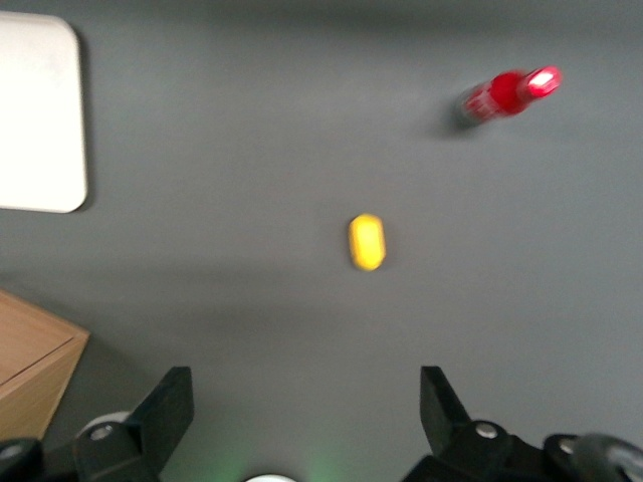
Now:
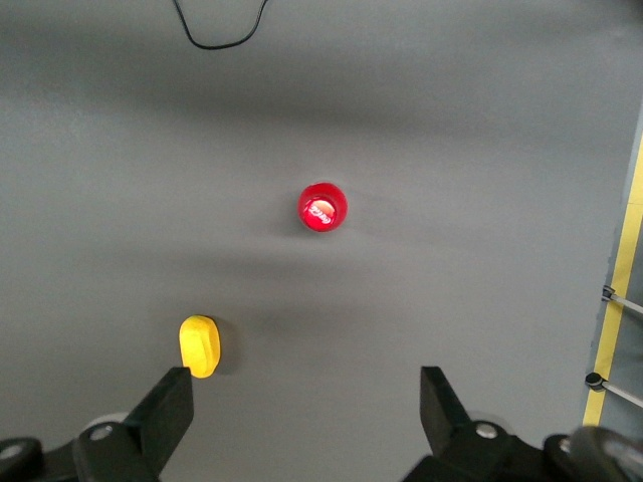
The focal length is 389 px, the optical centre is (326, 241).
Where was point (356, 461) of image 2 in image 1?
[497, 345]
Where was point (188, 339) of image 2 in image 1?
[365, 234]
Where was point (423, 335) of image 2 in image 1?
[562, 227]
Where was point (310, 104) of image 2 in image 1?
[470, 14]
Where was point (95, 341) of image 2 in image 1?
[267, 246]
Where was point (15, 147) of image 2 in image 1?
[196, 66]
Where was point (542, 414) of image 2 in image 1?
out of view
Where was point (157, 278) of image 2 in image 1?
[325, 184]
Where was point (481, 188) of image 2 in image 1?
[622, 86]
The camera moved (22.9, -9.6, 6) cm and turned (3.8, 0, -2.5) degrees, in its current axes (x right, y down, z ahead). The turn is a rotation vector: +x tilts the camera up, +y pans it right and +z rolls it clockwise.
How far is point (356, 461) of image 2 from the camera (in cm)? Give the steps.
Same point in image 1: (497, 345)
Lens distortion: small
With the camera's turn undone = (497, 345) rotated by (-3.8, 0, 2.5) degrees = (495, 381)
Shift in x = 495 − 356 = 139 px
Pixels from centre = 495 − 326 = 169 px
Depth = (focal length × move right − pixels from centre × move ahead) ÷ shift = (389 × 22.9 − 169 × 6) ÷ 139 = (8908.1 − 1014) ÷ 139 = 7894.1 ÷ 139 = 56.8 cm
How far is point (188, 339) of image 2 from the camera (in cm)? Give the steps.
Same point in image 1: (365, 234)
Lens distortion: small
With the camera's turn undone = (365, 234) rotated by (-3.8, 0, 2.5) degrees = (365, 262)
Shift in x = 365 − 188 = 177 px
Pixels from centre = 365 − 326 = 39 px
Depth = (focal length × move right − pixels from centre × move ahead) ÷ shift = (389 × 22.9 − 39 × 6) ÷ 177 = (8908.1 − 234) ÷ 177 = 8674.1 ÷ 177 = 49.0 cm
